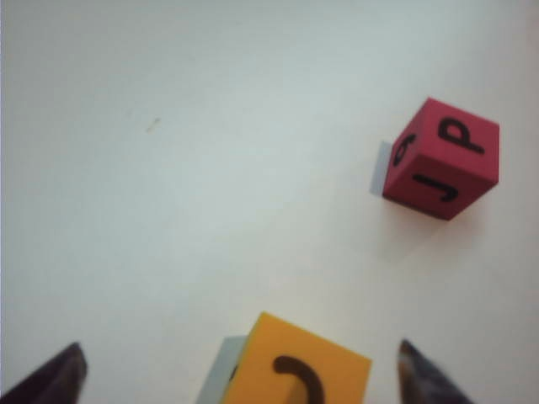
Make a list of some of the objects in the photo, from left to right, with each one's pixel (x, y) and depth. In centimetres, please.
1. orange cube: [280, 362]; 15.0 cm
2. red cube: [446, 157]; 22.6 cm

